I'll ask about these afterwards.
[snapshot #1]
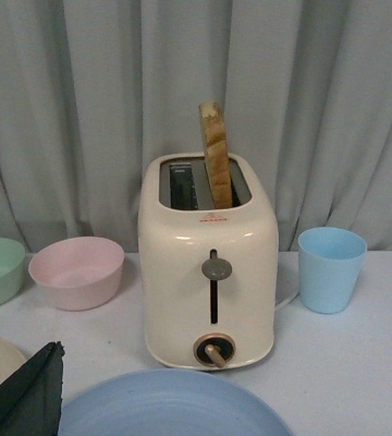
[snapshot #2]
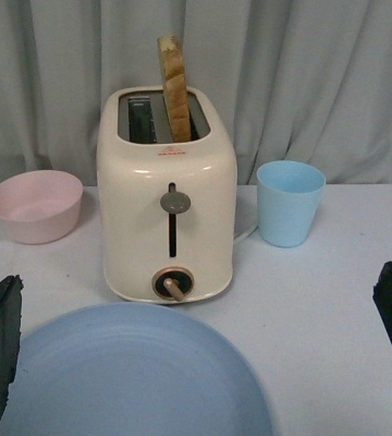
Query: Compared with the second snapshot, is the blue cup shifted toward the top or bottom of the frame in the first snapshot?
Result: bottom
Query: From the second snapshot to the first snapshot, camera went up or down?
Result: up
